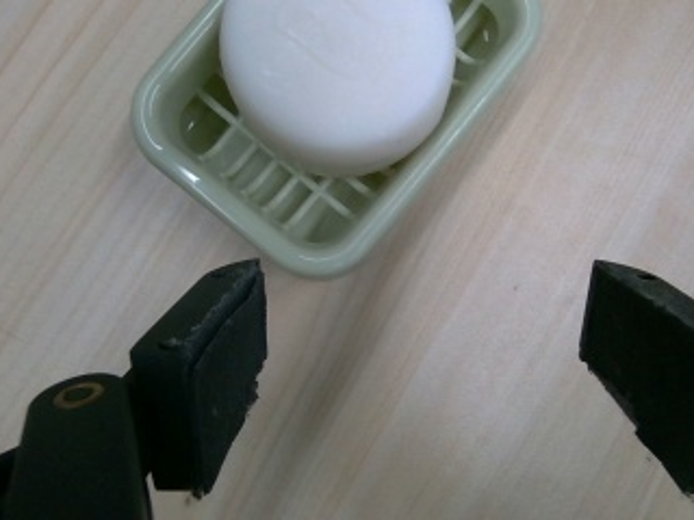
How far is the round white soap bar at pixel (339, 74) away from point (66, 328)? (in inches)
5.2 in.
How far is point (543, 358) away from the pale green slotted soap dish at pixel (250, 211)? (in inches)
4.7 in.
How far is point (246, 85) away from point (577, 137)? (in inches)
5.0 in.
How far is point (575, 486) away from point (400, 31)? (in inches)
6.8 in.
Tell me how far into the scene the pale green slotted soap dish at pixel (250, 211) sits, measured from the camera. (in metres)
0.144 m.
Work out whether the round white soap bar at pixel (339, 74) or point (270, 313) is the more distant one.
Point (270, 313).
